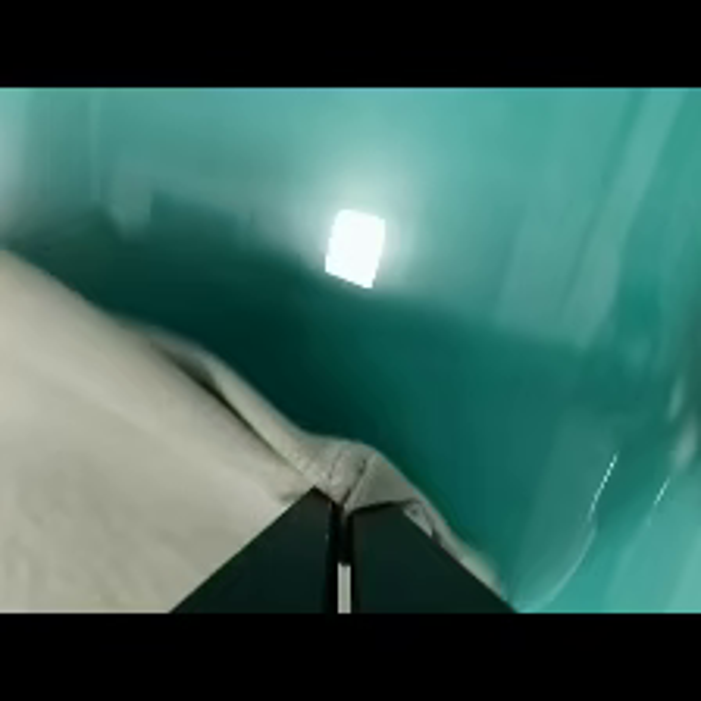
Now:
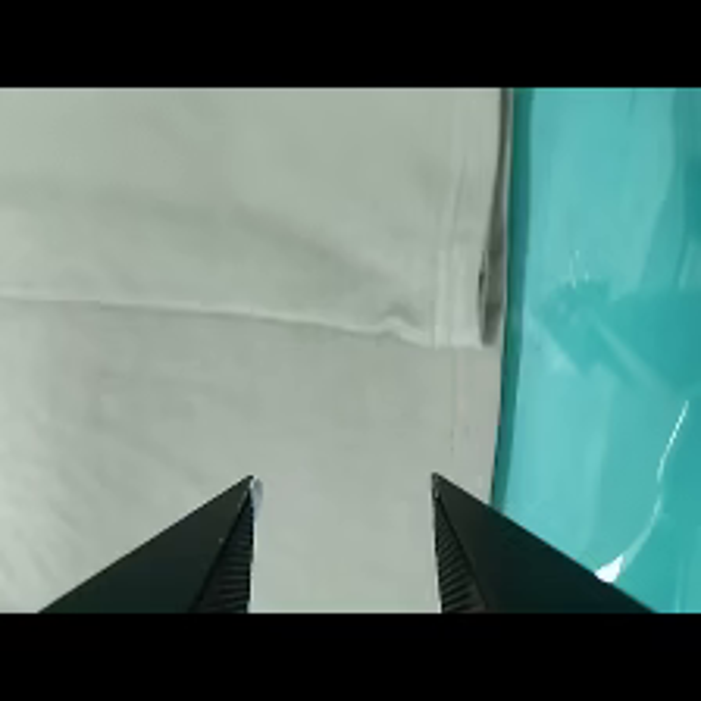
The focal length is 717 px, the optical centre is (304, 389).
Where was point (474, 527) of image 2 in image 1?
on the gripper
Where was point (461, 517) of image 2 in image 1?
on the gripper
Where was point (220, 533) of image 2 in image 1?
on the gripper
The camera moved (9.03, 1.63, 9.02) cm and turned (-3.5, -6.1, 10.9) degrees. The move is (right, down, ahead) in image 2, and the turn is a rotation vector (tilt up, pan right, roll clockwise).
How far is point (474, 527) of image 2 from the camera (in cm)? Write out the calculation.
Match in image 1: it moves with the camera, so can't triangulate
Depth ~ 13.2 cm
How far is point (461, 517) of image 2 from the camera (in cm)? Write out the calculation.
Match in image 1: it moves with the camera, so can't triangulate
Depth ~ 13.8 cm
